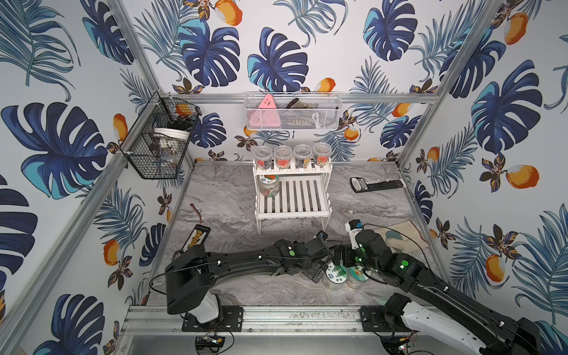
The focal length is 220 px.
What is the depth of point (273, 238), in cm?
96.3
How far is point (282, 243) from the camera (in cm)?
57.7
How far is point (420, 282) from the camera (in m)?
0.517
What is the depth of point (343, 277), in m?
0.773
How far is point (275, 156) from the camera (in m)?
0.790
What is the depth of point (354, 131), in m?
1.123
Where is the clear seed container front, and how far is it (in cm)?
(283, 153), 79.8 cm
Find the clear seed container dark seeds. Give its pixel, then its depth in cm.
(302, 153), 80.1 cm
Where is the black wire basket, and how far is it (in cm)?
(155, 148), 94.6 cm
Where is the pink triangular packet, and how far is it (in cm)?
(266, 115), 96.2 cm
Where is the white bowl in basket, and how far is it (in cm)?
(166, 135), 79.9 cm
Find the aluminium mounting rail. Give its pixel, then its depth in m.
(258, 319), 0.771 m
